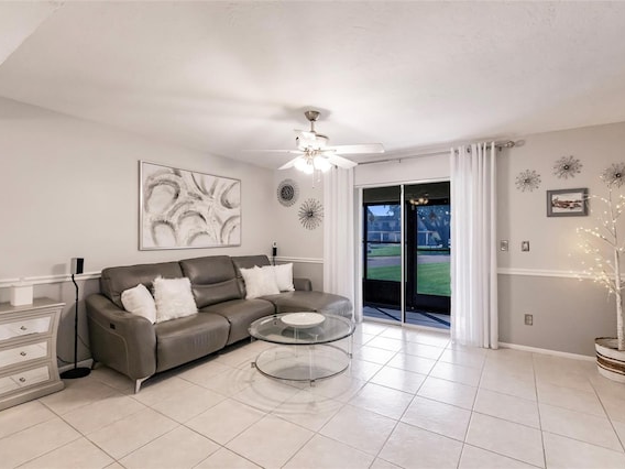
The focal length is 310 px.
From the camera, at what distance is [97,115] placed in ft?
10.2

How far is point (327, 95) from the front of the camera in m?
2.56

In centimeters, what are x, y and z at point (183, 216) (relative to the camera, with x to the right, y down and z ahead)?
(-170, -24, 412)

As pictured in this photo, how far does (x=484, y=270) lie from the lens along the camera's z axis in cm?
361

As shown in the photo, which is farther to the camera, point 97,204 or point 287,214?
point 287,214

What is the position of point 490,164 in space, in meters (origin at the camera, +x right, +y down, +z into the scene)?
(2.12, -0.84, 3.60)

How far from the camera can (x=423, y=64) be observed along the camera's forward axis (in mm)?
2082

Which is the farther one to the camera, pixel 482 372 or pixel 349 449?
pixel 482 372

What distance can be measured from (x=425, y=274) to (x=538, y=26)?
386cm

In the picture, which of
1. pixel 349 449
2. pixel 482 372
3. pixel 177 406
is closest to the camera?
pixel 349 449

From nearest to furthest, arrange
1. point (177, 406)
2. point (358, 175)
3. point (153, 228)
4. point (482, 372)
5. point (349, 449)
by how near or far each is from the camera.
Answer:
point (349, 449) → point (177, 406) → point (482, 372) → point (153, 228) → point (358, 175)

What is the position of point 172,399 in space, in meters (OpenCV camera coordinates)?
(-1.15, 1.35, 2.55)

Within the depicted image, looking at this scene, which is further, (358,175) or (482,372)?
(358,175)

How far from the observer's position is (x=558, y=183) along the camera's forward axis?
332 cm

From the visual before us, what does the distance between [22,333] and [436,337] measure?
4.25 meters

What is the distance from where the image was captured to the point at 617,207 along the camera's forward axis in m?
3.04

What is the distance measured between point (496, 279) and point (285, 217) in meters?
3.32

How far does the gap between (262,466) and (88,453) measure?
109cm

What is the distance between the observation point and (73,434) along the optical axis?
2.11 m

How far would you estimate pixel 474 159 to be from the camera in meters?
3.65

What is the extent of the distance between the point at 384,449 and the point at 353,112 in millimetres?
2705

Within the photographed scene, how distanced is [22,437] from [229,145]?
331 centimetres

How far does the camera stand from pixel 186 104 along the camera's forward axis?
280cm
